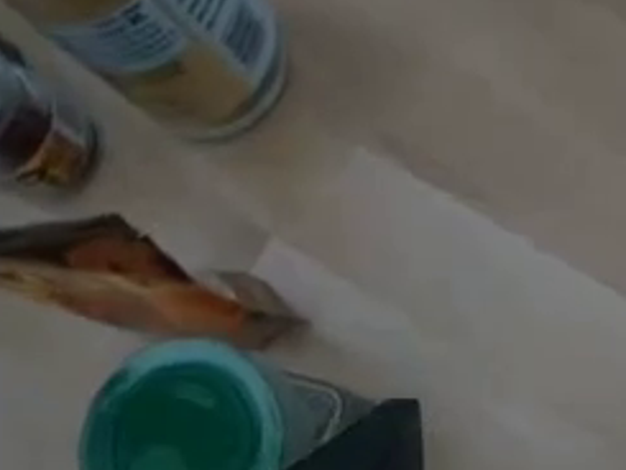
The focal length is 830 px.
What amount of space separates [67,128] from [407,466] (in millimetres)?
255

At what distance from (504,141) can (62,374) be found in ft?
0.575

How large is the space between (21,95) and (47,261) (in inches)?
4.83

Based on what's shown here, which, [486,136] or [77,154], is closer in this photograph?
[486,136]

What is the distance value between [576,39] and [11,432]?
241 mm

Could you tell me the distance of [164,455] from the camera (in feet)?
0.586

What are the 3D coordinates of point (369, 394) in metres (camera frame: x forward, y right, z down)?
(0.273, 0.019, 0.053)

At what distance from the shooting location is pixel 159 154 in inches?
12.91

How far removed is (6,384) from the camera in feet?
1.053

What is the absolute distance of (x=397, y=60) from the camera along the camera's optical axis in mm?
306

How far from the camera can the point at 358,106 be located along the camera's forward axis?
306mm

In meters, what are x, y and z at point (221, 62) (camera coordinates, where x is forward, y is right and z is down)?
(0.279, -0.027, -0.054)

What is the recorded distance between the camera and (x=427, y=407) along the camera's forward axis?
265mm

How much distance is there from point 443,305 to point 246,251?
0.074 m

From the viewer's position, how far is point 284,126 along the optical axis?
314 millimetres

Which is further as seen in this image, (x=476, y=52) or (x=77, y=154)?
(x=77, y=154)

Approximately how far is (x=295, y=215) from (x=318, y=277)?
0.080 feet

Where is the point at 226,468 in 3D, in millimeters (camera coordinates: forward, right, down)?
(173, -17, 47)

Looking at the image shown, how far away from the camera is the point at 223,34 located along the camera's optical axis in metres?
0.273

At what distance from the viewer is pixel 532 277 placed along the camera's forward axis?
265 mm
